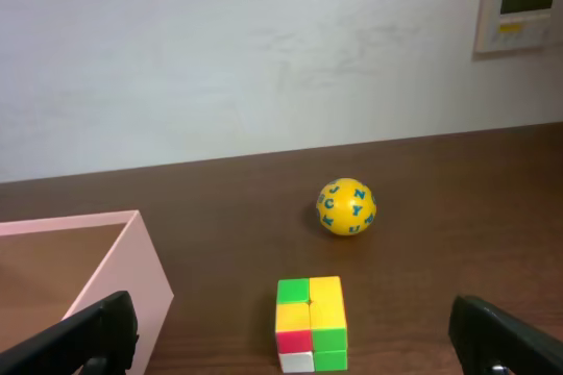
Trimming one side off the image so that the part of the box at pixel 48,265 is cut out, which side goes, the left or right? left
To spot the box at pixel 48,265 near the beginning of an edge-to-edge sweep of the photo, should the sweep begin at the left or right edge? left
